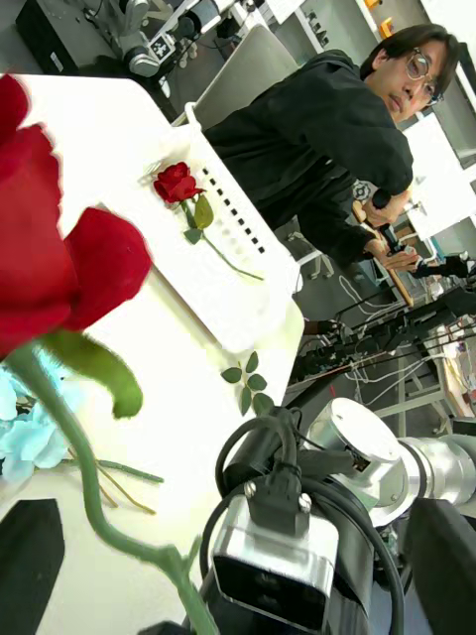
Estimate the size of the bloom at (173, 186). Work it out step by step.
Actual size ≈ 6.8 cm
Endpoints: (160, 195), (191, 176)
Size in pixels = √((191 - 160)² + (195 - 176)²) = 36 px
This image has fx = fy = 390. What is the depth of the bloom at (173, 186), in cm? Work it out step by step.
Depth = focal length · actual size / size in pixels = 390 · 6.8 / 36 = 73.7 cm
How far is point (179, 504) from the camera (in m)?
0.492
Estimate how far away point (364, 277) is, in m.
4.309
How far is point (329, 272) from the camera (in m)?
3.683
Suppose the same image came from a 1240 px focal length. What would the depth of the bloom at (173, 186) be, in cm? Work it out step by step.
Depth = focal length · actual size / size in pixels = 1240 · 6.8 / 36 = 234.2 cm
